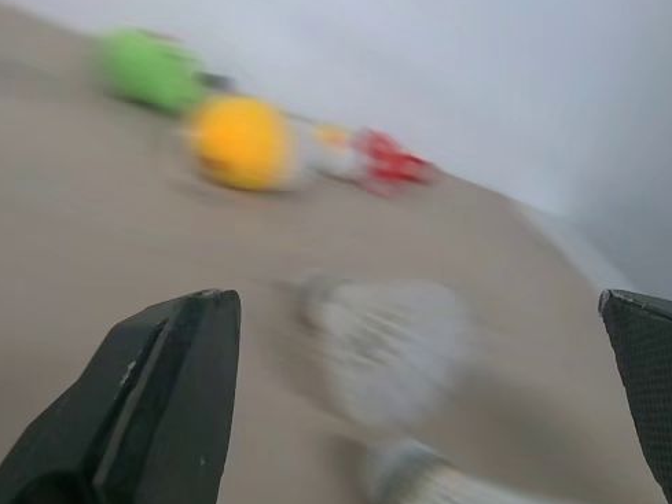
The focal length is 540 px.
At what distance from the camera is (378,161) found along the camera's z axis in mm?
449

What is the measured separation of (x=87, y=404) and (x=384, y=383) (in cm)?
14.3

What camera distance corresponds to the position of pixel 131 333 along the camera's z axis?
0.075 meters

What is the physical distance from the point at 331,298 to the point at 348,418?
0.046 m

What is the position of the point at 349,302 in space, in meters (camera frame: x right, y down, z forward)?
(0.006, 0.020, 0.215)

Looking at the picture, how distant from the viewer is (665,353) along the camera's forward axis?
0.261 ft

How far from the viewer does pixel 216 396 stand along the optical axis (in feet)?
0.282

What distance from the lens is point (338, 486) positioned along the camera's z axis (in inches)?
6.66

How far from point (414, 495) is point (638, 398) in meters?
0.079

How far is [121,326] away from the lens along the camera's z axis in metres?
0.077

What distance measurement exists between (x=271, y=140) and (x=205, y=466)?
0.275 m

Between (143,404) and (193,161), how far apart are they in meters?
0.310

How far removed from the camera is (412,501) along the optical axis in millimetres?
146

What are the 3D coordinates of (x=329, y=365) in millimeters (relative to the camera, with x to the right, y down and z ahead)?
(-2, 45, 217)

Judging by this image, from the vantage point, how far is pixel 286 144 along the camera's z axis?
1.113ft

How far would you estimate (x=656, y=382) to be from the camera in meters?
0.082

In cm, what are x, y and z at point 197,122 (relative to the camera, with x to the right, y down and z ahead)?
(-8.2, -7.7, 32.9)
